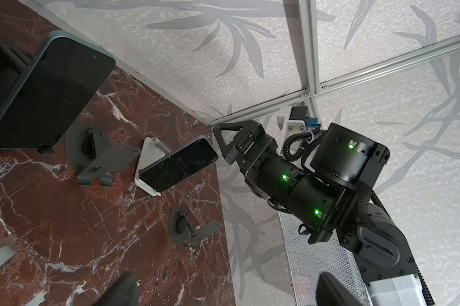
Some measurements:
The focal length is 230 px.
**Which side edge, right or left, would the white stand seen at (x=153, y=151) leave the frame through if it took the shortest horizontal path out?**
left

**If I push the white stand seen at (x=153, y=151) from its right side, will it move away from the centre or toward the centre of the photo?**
away from the centre

